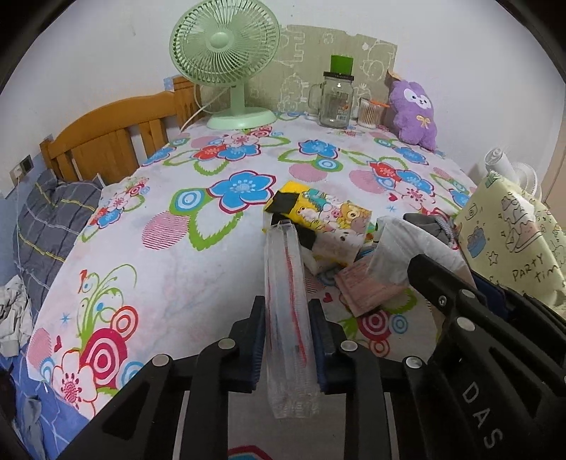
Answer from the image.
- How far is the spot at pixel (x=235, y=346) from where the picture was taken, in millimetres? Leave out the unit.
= 73
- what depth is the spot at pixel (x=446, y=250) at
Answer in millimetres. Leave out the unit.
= 98
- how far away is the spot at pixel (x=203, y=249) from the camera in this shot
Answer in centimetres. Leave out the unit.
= 19.0
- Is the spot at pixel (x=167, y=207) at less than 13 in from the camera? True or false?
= true
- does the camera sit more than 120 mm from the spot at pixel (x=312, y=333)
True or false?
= false
